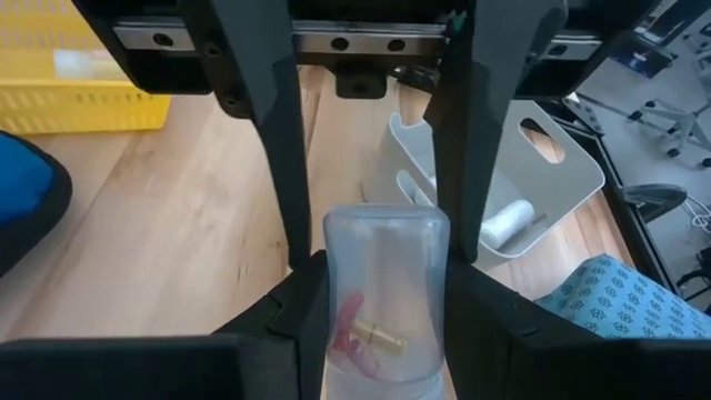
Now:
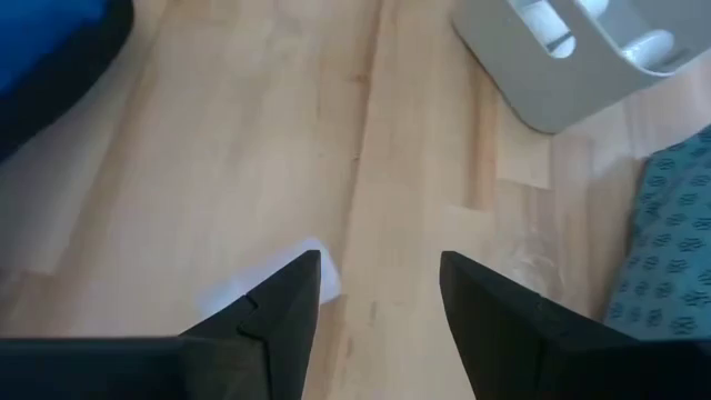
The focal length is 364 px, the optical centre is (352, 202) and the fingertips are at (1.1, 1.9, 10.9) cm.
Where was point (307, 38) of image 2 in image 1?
[233, 210]
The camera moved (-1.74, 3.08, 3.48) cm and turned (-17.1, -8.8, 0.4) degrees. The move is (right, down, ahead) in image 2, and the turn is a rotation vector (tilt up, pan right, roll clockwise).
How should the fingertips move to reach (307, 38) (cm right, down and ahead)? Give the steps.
Same point in image 1: (233, 210)
Lens distortion: small
Corrected for the turn = (233, 210) rotated by (17.1, 8.8, -0.4) degrees = (289, 101)
Shift in y = 101 - 38 = 63 px
Pixels from centre = 101 - 202 = -101 px
Depth = (focal length * move down - pixels from centre * move ahead) / shift = (364 * 3.08 - (-101) * 3.48) / 63 = (1121.12 - (-351.48)) / 63 = 1472.6 / 63 = 23.4 cm
Right of the camera = (x - centre x) * depth / focal length = (307 - 352) * 23.4 / 364 = -2.9 cm
Down from the camera = (y - centre y) * depth / focal length = (38 - 202) * 23.4 / 364 = -10.5 cm
From the fingertips = (right, down, depth) - fingertips = (-2.9, -10.5, 23.4) - (1.1, 1.9, 10.9) = (-4.0, -12.4, 12.5) cm
Would closing now pinch that exact spot? no
